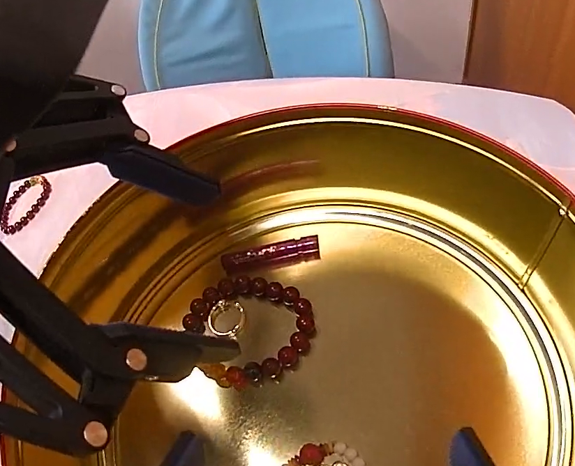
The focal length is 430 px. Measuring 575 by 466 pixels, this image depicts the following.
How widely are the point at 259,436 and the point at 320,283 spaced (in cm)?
9.2

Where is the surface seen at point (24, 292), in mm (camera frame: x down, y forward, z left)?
(12, 101, 72)

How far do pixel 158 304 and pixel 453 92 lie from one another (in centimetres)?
29.3

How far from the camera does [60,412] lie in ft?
0.312

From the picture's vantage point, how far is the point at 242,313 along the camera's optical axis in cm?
23.7

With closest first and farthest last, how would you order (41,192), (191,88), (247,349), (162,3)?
(247,349) → (41,192) → (191,88) → (162,3)

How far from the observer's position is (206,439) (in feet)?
0.650

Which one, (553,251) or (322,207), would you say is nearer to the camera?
(553,251)

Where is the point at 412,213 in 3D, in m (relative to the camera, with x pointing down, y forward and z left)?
(-0.013, 0.244, -0.072)

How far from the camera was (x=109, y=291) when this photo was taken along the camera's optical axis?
22.1 centimetres

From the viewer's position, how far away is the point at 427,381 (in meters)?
0.197

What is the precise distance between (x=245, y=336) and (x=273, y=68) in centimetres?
61.2

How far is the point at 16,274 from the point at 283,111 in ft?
0.502

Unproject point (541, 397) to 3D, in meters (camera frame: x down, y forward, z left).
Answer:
(0.078, 0.177, -0.128)

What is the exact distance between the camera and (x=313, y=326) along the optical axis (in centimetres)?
22.2

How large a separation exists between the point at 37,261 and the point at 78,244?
0.155 meters

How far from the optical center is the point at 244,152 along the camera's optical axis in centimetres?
23.1

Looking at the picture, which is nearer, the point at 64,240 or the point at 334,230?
the point at 64,240

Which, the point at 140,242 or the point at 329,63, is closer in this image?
the point at 140,242

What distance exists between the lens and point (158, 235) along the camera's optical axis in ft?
0.783

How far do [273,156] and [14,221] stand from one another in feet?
0.901

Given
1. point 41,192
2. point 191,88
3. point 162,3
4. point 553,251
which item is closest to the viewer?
point 553,251

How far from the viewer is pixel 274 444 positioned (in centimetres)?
19.1
